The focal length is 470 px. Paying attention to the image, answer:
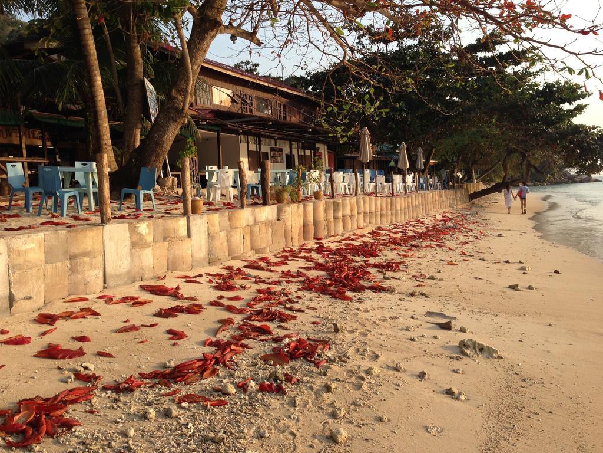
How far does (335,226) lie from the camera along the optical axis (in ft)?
34.3

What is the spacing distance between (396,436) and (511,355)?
177 centimetres

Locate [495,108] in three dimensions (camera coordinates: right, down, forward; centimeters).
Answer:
(969, -587, 2325)

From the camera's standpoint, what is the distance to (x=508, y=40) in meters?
5.00

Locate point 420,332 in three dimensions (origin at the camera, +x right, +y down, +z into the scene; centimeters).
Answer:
(111, 99, 434)

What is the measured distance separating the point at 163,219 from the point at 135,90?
5758 millimetres

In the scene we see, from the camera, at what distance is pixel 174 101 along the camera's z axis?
8.95 metres

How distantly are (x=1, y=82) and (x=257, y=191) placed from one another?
6.80 meters

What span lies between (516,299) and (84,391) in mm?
5262

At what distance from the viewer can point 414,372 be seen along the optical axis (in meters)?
3.46

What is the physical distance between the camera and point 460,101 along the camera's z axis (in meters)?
23.8

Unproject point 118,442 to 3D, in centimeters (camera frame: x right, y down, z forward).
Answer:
(-94, 111, 239)

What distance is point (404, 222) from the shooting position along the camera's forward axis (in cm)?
1608

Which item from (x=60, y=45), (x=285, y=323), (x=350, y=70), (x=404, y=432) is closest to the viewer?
(x=404, y=432)

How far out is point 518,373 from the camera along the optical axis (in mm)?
3588

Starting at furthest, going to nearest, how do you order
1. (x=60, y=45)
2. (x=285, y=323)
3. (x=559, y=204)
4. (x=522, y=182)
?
(x=559, y=204), (x=522, y=182), (x=60, y=45), (x=285, y=323)

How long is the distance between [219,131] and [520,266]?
36.1 ft

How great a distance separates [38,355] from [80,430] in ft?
3.65

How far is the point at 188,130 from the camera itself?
16.3 m

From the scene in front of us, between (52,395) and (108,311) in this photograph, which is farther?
(108,311)

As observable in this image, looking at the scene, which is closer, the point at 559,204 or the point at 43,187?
the point at 43,187

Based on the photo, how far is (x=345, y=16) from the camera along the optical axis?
5.91 meters
